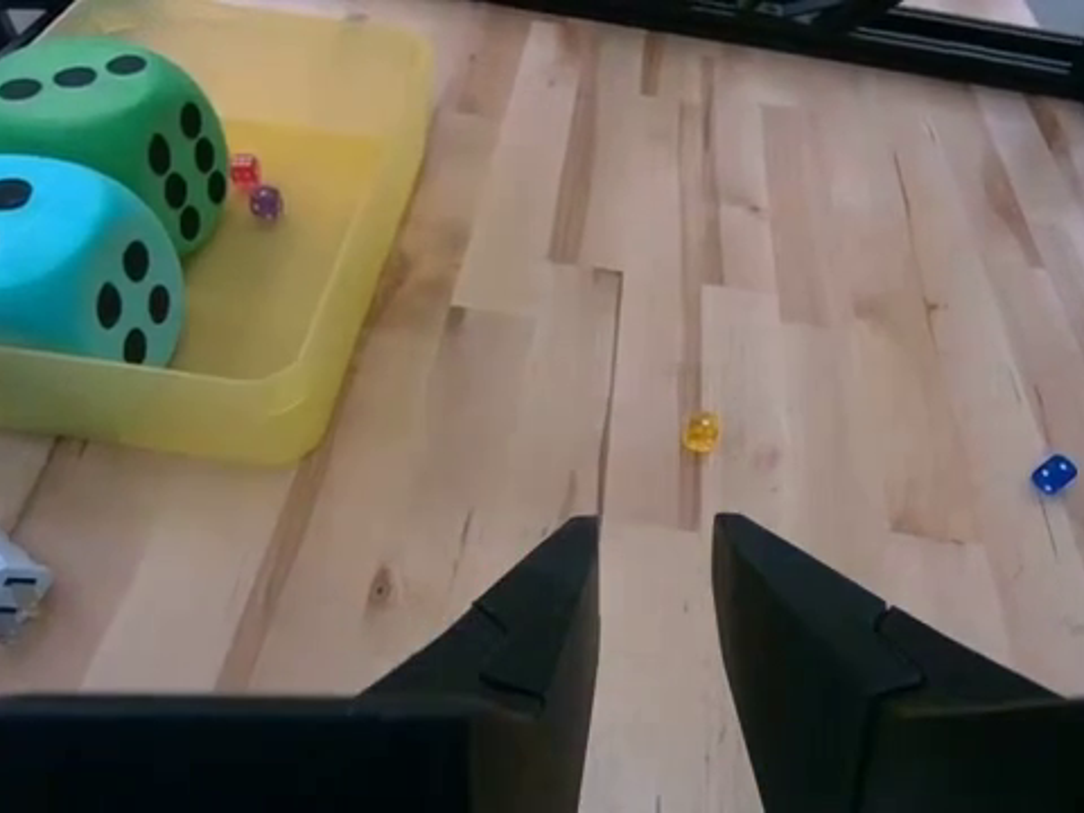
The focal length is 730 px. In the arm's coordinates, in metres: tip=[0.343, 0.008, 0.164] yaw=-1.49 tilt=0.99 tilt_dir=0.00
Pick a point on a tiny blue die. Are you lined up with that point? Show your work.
Tiny blue die: at (1055, 473)
Spot straight below the gripper: (566, 773)
Gap right in the picture ≈ 0.225 m
Gap up in the picture ≈ 0.131 m
Picture right, in the arm's axes = (cos(yaw), sin(yaw)) = (cos(-1.49), sin(-1.49)) = (0.081, -0.997)
Picture up, in the arm's axes = (-sin(yaw), cos(yaw)) = (0.997, 0.081)
Move = gap right · picture right + gap up · picture up = 0.225 · (0.081, -0.997) + 0.131 · (0.997, 0.081) = (0.149, -0.214) m
New position = tip + move = (0.343, 0.008) + (0.149, -0.214) = (0.492, -0.206) m
Length of the move = √(0.149² + (-0.214)²) = 0.261 m
Lined up (within 0.02 m)? 0.261 ≥ 0.02, so no
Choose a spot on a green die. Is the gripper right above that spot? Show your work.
Green die: at (82, 100)
Spot straight below the gripper: (566, 773)
Gap right in the picture ≈ -0.217 m
Gap up in the picture ≈ 0.236 m
Picture right, in the arm's axes = (cos(yaw), sin(yaw)) = (cos(-1.49), sin(-1.49)) = (0.081, -0.997)
Picture up, in the arm's axes = (-sin(yaw), cos(yaw)) = (0.997, 0.081)
Move = gap right · picture right + gap up · picture up = -0.217 · (0.081, -0.997) + 0.236 · (0.997, 0.081) = (0.218, 0.235) m
New position = tip + move = (0.343, 0.008) + (0.218, 0.235) = (0.561, 0.243) m
Length of the move = √(0.218² + 0.235²) = 0.321 m
Lined up (within 0.02 m)? 0.321 ≥ 0.02, so no
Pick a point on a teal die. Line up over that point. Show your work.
Teal die: at (16, 247)
Spot straight below the gripper: (566, 773)
Gap right in the picture ≈ -0.204 m
Gap up in the picture ≈ 0.147 m
Picture right, in the arm's axes = (cos(yaw), sin(yaw)) = (cos(-1.49), sin(-1.49)) = (0.081, -0.997)
Picture up, in the arm's axes = (-sin(yaw), cos(yaw)) = (0.997, 0.081)
Move = gap right · picture right + gap up · picture up = -0.204 · (0.081, -0.997) + 0.147 · (0.997, 0.081) = (0.130, 0.215) m
New position = tip + move = (0.343, 0.008) + (0.130, 0.215) = (0.473, 0.223) m
Length of the move = √(0.130² + 0.215²) = 0.251 m
Lined up before moving (within 0.02 m)? 0.251 ≥ 0.02, so no
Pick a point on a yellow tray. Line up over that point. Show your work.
Yellow tray: at (312, 80)
Spot straight below the gripper: (566, 773)
Gap right in the picture ≈ -0.159 m
Gap up in the picture ≈ 0.356 m
Picture right, in the arm's axes = (cos(yaw), sin(yaw)) = (cos(-1.49), sin(-1.49)) = (0.081, -0.997)
Picture up, in the arm's axes = (-sin(yaw), cos(yaw)) = (0.997, 0.081)
Move = gap right · picture right + gap up · picture up = -0.159 · (0.081, -0.997) + 0.356 · (0.997, 0.081) = (0.342, 0.187) m
New position = tip + move = (0.343, 0.008) + (0.342, 0.187) = (0.685, 0.195) m
Length of the move = √(0.342² + 0.187²) = 0.390 m
Lined up before moving (within 0.02 m)? 0.390 ≥ 0.02, so no
